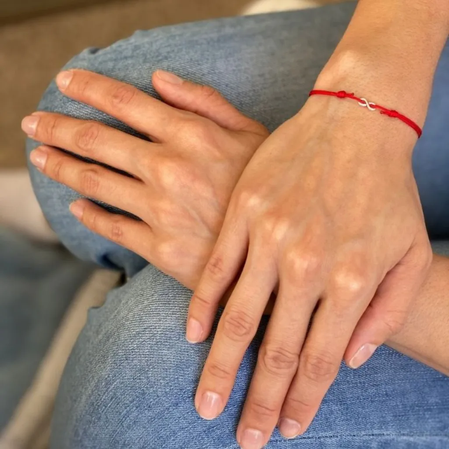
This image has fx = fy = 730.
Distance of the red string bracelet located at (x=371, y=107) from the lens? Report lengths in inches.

I'd say 14.2 inches.

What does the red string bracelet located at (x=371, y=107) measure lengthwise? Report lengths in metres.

Somewhere around 0.058 metres.

